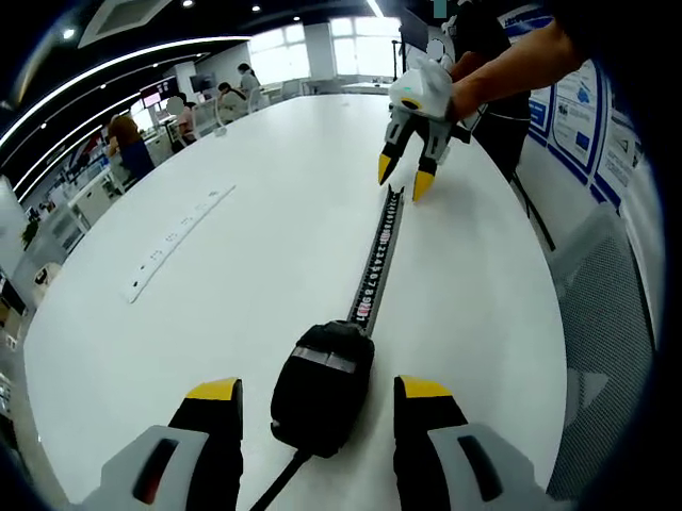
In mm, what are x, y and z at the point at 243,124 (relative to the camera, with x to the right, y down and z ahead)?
(-417, -724, 888)

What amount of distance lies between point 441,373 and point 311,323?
0.426 feet

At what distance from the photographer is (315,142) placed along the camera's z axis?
0.539m

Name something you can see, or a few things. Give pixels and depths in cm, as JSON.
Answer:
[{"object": "case", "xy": [321, 390], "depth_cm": 9.6}]

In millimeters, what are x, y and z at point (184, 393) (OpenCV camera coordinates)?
(-141, 121, 165)

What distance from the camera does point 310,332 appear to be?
123 millimetres

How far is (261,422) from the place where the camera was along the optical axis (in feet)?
0.499

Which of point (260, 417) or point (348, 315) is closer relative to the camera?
point (260, 417)

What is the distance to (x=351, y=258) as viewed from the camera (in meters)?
0.258

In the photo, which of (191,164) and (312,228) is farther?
(191,164)

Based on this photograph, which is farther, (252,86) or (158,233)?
(252,86)

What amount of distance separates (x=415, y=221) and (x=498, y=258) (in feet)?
0.424

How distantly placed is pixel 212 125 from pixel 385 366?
3.443 m

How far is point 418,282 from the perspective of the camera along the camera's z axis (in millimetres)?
228

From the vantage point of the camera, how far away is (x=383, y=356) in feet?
0.601

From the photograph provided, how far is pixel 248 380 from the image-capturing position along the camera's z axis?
177 mm

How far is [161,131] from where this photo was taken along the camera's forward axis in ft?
7.150

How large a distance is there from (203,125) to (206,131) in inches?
4.34
